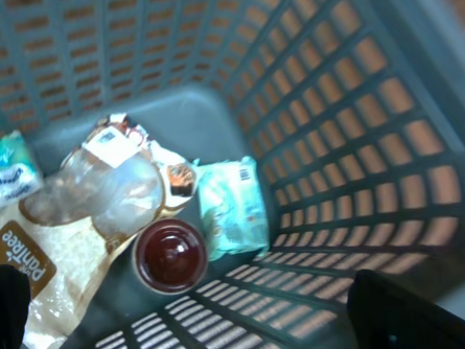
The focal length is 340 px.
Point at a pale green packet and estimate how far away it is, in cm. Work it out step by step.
Pixel: (236, 228)
Edges: (222, 162), (240, 251)
Size in the image = √((240 − 222)² + (251 − 162)²) = 91 px
Actual size ≈ 10.4 cm
Distance = focal length × actual size ÷ size in the image = 340 × 10.4 ÷ 91 = 38.9 cm
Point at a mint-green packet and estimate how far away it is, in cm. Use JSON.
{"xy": [10, 176], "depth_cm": 31.9}
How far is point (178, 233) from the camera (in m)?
0.307
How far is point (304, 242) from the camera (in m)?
0.335
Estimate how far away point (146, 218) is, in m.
0.334
